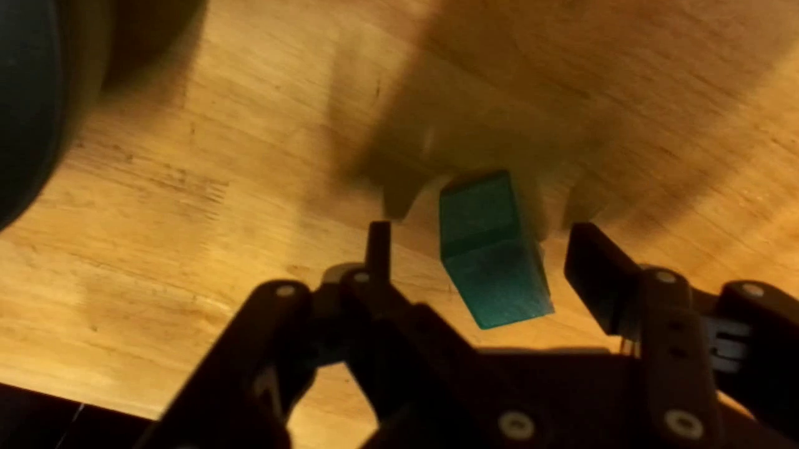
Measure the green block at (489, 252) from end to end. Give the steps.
Physical span: about 5.0 cm
Edge pixels: (468, 182), (510, 322)
Apparent span = sqrt((510 - 468)^2 + (322 - 182)^2) = 146 px
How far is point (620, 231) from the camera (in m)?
0.17
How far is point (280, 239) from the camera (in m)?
0.18
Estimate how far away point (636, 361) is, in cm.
8.4
